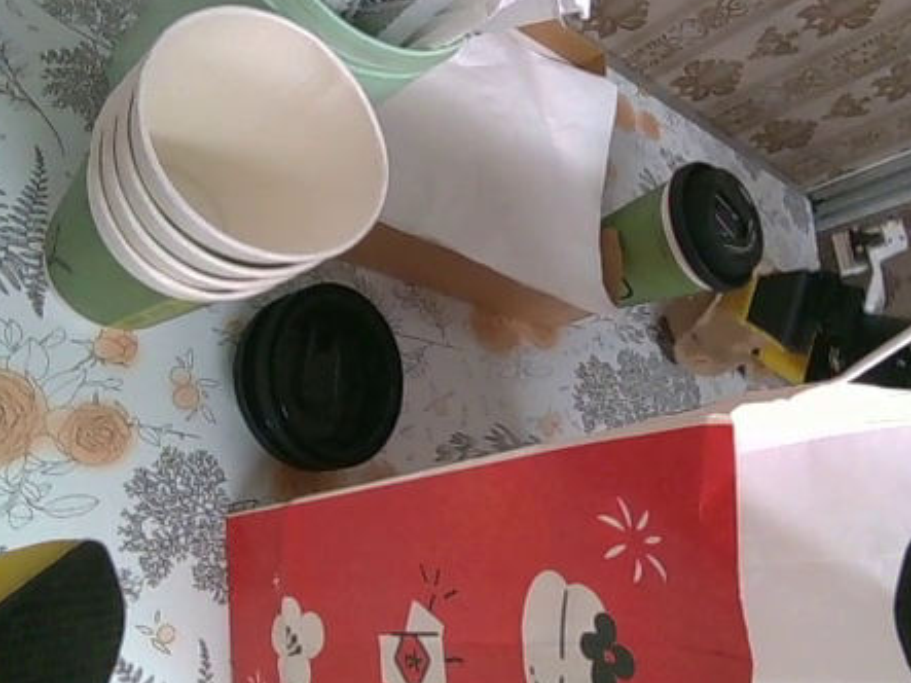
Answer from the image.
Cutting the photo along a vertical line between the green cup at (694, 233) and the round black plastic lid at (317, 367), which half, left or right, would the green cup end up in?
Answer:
Right
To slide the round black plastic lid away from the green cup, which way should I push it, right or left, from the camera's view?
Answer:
Left
